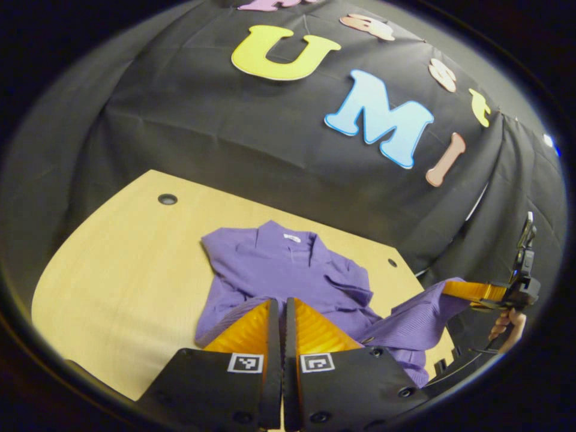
**Question:** Report the depth value at the purple garment located at (x=288, y=269).
A. 0.185 metres
B. 0.406 metres
C. 0.891 metres
**Answer:** B

**Question:** Report the depth value at the spot at (x=255, y=331).
A. 0.090 metres
B. 0.193 metres
**Answer:** A

**Question:** Report the depth value at the wooden table located at (x=126, y=282).
A. 0.445 metres
B. 0.115 metres
C. 0.226 metres
**Answer:** C

**Question:** Report the depth value at the spot at (x=161, y=141).
A. 0.366 metres
B. 0.543 metres
**Answer:** B

**Question:** Report the depth value at the spot at (x=335, y=339).
A. 0.125 metres
B. 0.081 metres
**Answer:** B

**Question:** Report the depth value at the spot at (x=410, y=173).
A. 0.637 metres
B. 2.916 metres
C. 1.363 metres
D. 0.298 metres
**Answer:** A

